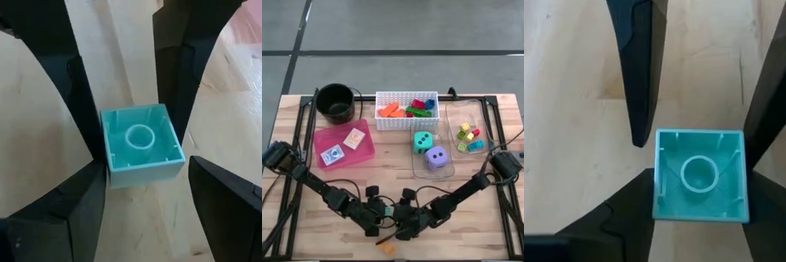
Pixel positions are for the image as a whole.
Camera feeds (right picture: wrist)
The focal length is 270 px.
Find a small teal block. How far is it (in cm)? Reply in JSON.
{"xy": [701, 176], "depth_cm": 9.3}
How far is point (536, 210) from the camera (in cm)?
12.0
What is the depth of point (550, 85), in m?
0.150
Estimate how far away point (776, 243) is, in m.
0.071
